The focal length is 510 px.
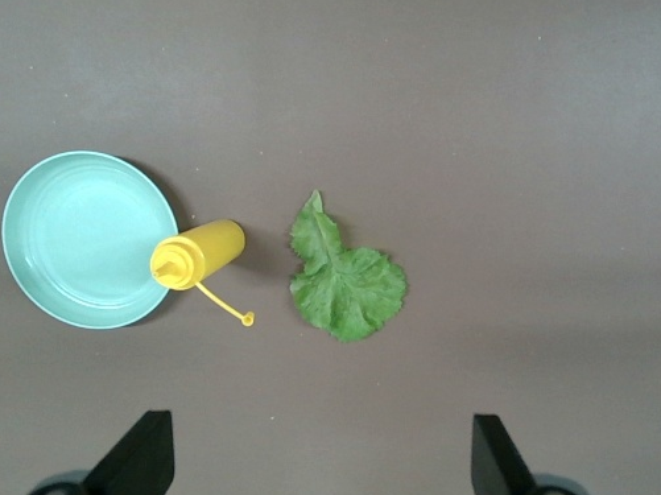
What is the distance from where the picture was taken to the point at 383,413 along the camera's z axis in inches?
23.85

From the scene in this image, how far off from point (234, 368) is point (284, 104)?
0.31 meters

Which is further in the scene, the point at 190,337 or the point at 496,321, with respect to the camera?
the point at 190,337

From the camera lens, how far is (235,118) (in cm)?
55.8

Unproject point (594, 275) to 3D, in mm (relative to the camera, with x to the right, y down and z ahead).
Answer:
(294, 31, 551)

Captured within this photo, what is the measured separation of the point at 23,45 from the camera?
1.859 feet

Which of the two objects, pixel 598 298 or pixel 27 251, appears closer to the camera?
pixel 598 298

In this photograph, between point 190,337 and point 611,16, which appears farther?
point 190,337

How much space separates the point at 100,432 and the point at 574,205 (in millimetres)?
622

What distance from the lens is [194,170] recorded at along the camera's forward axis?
22.58 inches

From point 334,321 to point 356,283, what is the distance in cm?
5.1

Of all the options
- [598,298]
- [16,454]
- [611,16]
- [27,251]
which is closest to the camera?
[611,16]

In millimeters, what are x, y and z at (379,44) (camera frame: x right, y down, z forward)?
(52, -213, 529)

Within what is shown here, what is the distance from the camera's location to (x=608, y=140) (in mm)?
524

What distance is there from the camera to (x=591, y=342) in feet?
1.85

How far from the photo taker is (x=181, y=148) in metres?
0.57

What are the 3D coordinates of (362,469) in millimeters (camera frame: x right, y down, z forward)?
(39, 270, 622)

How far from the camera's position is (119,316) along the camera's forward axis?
59.4 cm

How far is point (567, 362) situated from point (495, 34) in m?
0.37

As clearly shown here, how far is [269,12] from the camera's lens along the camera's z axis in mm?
534

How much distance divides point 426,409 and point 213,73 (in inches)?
17.75

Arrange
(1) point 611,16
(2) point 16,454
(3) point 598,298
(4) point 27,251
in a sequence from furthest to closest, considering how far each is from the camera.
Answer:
(2) point 16,454 > (4) point 27,251 > (3) point 598,298 > (1) point 611,16

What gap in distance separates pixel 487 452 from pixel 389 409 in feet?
1.64
